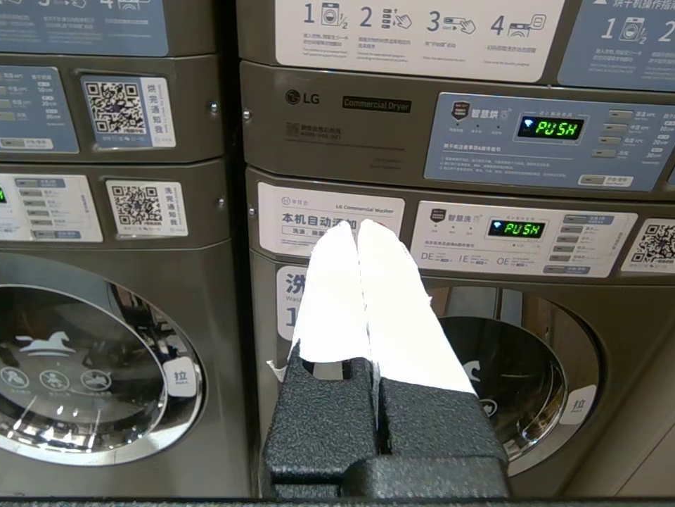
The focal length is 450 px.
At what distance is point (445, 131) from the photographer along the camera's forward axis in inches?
21.06

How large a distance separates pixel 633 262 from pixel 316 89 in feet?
1.63

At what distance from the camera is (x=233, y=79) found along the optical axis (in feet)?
1.91

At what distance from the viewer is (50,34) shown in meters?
0.49

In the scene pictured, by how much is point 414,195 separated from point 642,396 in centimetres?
65.7

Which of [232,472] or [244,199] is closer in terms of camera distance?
[244,199]

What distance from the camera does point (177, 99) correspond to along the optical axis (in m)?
0.55

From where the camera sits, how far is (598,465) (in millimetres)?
1000

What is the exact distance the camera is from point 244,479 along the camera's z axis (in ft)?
3.54

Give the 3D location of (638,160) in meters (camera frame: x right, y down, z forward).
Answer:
(0.356, -0.110, 0.558)

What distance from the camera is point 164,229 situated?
0.65 metres

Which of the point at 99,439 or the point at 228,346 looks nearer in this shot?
the point at 228,346

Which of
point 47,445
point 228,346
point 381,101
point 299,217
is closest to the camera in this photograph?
point 381,101

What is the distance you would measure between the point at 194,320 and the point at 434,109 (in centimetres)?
50.3

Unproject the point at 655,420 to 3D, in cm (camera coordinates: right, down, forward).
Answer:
(59.0, 31.0, 87.2)

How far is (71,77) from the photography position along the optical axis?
1.706 feet

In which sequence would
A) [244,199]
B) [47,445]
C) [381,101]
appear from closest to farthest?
[381,101] → [244,199] → [47,445]

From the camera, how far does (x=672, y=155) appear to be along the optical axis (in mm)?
557

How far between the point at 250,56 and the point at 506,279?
44.8cm

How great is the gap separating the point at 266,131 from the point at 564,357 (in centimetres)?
60.6

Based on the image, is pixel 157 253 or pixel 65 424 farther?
pixel 65 424

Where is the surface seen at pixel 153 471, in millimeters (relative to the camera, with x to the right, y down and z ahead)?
(-409, 484, 1002)

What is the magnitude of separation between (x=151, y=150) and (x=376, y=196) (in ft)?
0.96
